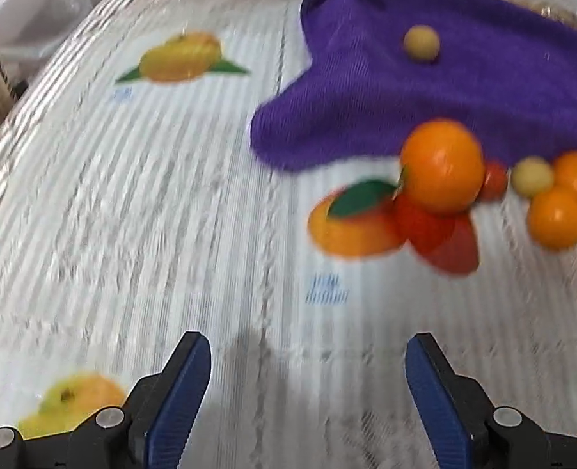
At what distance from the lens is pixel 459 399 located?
78mm

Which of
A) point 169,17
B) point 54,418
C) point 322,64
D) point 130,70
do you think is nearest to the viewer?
point 54,418

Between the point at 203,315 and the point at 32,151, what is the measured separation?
5.74 inches

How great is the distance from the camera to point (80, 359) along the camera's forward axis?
131mm

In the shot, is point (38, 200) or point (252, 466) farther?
point (38, 200)

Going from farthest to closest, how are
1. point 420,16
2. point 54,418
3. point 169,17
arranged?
point 420,16, point 169,17, point 54,418

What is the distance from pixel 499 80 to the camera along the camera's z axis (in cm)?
25.2

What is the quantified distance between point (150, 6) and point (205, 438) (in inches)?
12.93

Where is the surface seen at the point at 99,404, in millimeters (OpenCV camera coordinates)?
(-69, 61, 121)

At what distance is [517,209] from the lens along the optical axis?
187 mm

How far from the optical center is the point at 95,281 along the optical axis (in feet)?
0.491

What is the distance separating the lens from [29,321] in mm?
136

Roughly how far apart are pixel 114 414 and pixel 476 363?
13.3 centimetres

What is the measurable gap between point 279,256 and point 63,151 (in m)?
0.136

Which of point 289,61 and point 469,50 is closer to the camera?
point 289,61

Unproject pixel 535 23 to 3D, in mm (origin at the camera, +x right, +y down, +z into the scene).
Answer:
(244, -214, 295)

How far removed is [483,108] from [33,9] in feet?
1.484

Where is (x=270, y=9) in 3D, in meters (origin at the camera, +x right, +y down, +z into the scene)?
(-0.016, -0.185, 0.285)

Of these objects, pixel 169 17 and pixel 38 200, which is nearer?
pixel 38 200

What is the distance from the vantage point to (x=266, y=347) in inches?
5.55

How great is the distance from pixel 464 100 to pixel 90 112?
209 millimetres

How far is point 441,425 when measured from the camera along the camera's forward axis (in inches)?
3.14

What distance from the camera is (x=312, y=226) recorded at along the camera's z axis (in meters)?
0.172
